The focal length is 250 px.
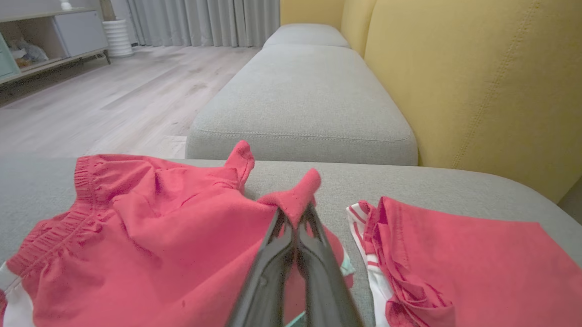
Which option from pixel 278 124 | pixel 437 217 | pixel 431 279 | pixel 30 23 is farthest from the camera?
pixel 30 23

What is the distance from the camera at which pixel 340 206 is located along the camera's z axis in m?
0.289

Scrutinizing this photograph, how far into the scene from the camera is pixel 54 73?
2.295 metres

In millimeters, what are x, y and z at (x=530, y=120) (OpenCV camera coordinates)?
(419, -77, 420)

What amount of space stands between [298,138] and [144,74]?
2.270 m

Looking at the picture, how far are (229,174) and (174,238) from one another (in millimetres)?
86

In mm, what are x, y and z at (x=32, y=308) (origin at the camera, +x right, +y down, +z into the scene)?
(-191, 106, 162)

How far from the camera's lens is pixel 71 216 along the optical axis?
217mm

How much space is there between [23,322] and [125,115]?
1.589 metres

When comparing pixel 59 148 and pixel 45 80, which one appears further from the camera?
pixel 45 80

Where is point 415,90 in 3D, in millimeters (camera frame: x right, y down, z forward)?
(332, -194, 671)

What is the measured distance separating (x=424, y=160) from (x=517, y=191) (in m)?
0.221

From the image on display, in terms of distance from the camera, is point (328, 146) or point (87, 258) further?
point (328, 146)

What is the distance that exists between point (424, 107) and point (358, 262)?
51.7 centimetres

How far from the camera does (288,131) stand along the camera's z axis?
0.559 meters

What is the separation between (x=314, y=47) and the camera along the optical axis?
1.276 meters

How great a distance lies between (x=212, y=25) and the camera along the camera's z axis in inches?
130.73

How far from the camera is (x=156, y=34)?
11.135 ft

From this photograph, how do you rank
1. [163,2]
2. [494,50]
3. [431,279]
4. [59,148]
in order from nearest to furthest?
[431,279] → [494,50] → [59,148] → [163,2]

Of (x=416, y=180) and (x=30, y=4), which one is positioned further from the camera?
(x=30, y=4)

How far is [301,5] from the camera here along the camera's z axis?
252.8 centimetres

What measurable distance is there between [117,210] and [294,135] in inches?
15.32

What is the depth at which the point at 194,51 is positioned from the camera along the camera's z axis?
3.108 meters
